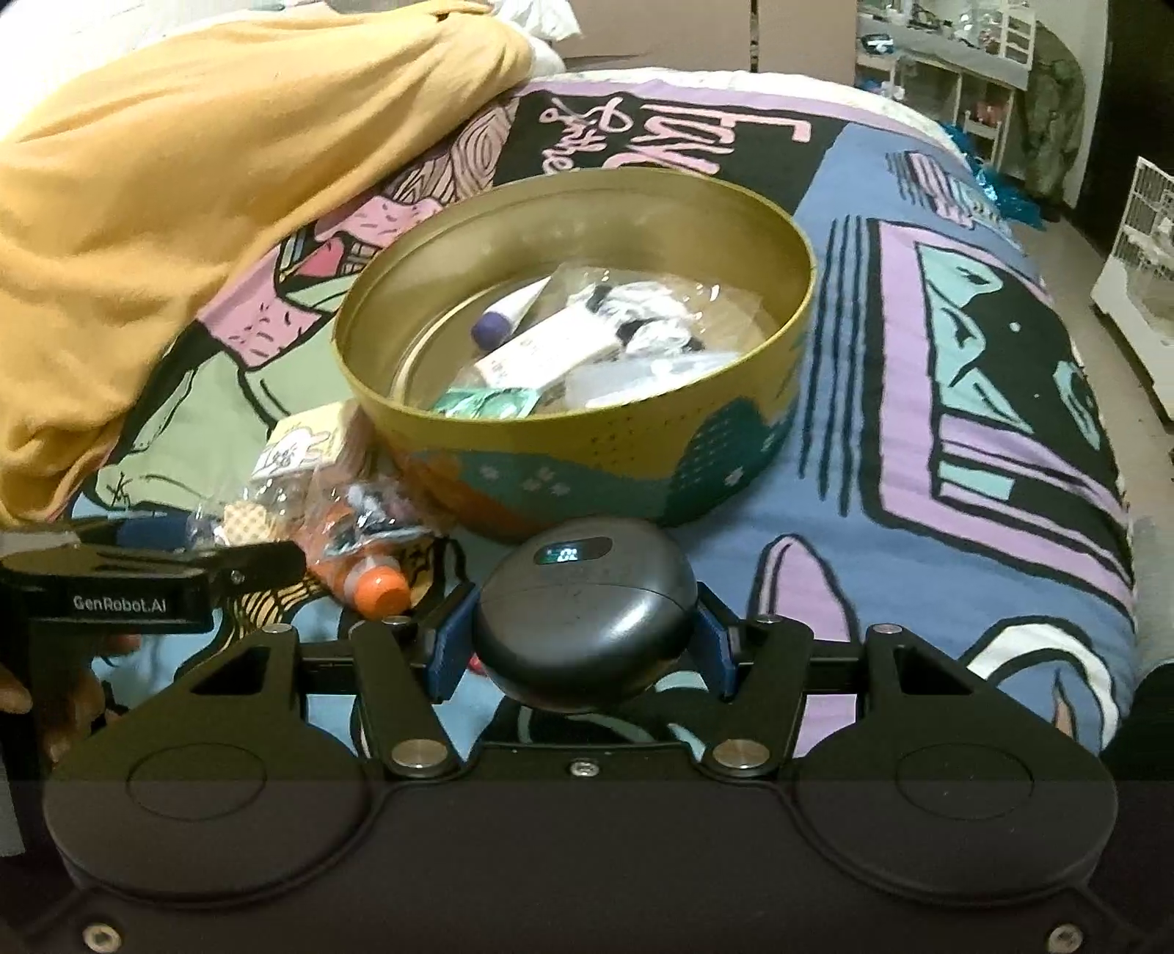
the earbud case distance from lens:
109 mm
estimated width of the earbud case:
51 mm
the patterned bedspread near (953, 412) or the tin in front:
the tin
